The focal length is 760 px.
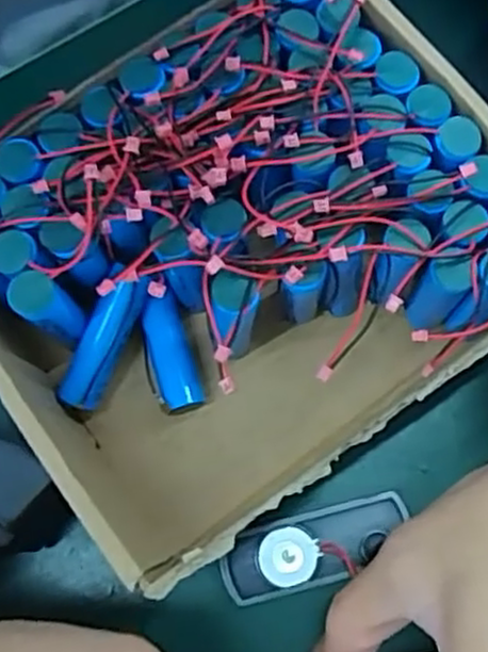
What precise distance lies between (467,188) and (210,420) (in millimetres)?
114

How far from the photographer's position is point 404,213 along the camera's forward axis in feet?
0.74

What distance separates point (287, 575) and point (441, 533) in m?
0.07

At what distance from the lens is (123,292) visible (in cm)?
25.2

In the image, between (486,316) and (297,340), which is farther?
(297,340)

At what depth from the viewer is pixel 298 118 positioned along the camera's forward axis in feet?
0.76

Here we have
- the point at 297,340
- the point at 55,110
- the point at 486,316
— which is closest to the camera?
the point at 486,316

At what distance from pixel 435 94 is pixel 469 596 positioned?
147mm

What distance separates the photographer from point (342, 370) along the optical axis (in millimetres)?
264

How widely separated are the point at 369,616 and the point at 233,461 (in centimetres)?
7.0

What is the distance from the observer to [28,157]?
0.24 metres

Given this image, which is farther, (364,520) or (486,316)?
(364,520)

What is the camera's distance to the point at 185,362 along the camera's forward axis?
25.9cm

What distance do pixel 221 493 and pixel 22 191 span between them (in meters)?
0.12

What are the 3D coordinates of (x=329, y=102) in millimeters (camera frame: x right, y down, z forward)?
(27, -69, 234)

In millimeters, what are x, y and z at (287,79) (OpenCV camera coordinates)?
(13, -75, 232)

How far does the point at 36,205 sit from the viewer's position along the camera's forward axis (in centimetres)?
23.1

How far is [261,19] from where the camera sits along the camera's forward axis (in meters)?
0.24

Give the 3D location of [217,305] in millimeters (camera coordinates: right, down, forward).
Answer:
(-7, -6, 220)

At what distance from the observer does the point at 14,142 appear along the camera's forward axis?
0.24m

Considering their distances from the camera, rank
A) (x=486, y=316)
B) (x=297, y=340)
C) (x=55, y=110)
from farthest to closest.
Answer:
(x=297, y=340) → (x=55, y=110) → (x=486, y=316)

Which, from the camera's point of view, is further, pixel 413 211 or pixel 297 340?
pixel 297 340
